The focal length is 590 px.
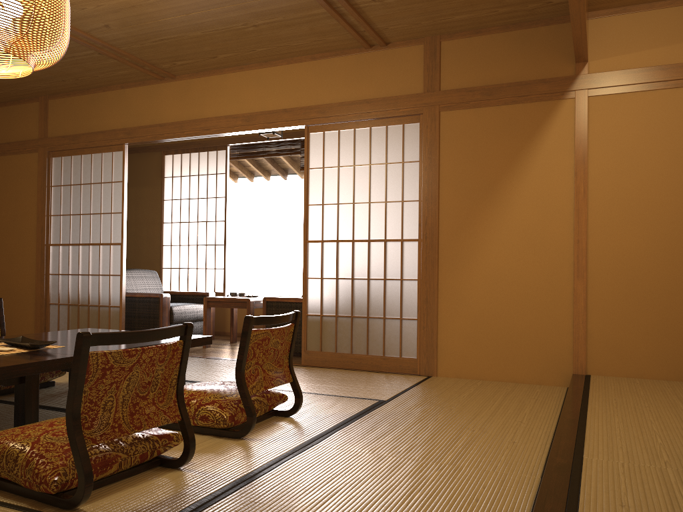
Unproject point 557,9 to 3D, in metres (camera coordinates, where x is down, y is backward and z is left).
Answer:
(-1.70, -3.89, -1.42)

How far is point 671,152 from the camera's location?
12.2 ft

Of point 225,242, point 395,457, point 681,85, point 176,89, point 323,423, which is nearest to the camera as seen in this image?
point 395,457

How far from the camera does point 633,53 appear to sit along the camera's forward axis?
12.6 feet

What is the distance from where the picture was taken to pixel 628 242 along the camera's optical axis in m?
3.82

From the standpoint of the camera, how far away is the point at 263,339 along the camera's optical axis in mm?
2713

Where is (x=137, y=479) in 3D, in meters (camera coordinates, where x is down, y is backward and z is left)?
(0.74, -2.08, 0.72)

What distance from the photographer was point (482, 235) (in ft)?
13.8

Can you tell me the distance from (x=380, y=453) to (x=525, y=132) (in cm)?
263

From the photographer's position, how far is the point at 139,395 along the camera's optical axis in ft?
6.58

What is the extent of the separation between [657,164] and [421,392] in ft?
6.84

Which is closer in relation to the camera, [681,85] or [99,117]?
[681,85]

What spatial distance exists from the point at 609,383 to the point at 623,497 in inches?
79.6

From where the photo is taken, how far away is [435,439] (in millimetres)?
2640

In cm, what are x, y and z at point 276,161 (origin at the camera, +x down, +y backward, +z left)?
(-152, -838, 92)

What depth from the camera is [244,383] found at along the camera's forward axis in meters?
2.61

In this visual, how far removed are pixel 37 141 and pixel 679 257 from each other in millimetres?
5788

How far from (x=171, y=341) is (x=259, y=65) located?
8.91ft

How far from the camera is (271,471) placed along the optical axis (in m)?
2.18

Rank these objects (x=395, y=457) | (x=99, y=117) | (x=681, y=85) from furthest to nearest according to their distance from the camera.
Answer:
(x=99, y=117) > (x=681, y=85) > (x=395, y=457)

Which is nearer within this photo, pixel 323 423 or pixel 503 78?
pixel 323 423

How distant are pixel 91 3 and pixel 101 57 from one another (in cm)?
102

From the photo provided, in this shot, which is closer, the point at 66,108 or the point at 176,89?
the point at 176,89
